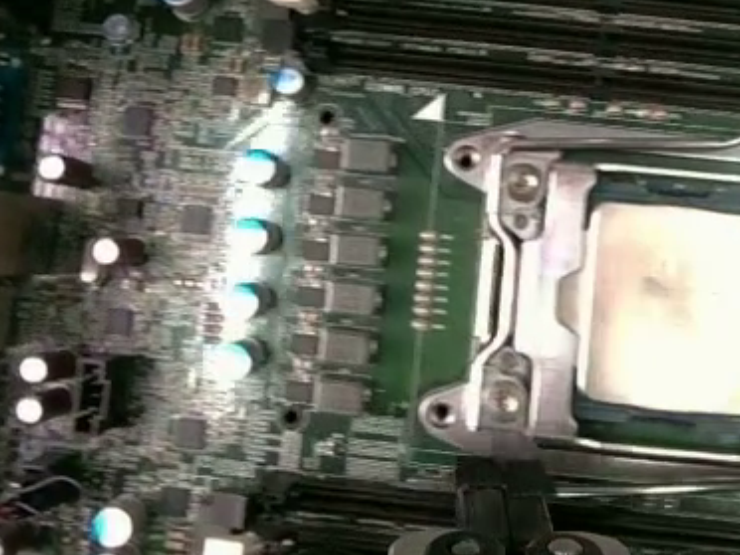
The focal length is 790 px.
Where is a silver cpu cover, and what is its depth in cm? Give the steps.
Location: (705, 299)
Edge pixels: (657, 488), (677, 139)
Apparent span = √((677 - 657)² + (488 - 139)²) = 350 px
Real span ≈ 7.5 cm
Depth = focal length × real span / apparent span = 790 × 7.5 / 350 = 16.9 cm
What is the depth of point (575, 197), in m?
0.168
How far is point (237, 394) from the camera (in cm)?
17.1
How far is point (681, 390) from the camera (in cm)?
16.3
